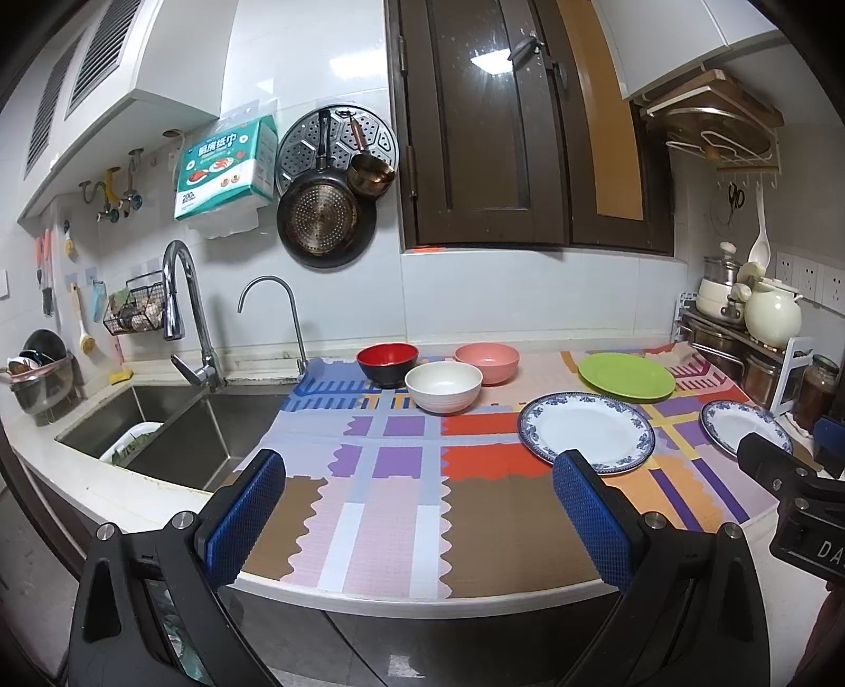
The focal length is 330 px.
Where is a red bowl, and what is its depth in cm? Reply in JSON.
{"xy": [388, 370], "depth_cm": 58.5}
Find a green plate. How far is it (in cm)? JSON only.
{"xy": [626, 375], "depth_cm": 59.0}
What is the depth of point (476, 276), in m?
0.685
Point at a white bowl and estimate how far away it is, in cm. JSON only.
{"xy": [438, 397], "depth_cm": 48.4}
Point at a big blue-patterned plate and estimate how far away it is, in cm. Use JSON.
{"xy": [608, 430], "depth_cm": 43.2}
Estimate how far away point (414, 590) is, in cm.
23.8
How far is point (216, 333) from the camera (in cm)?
76.1
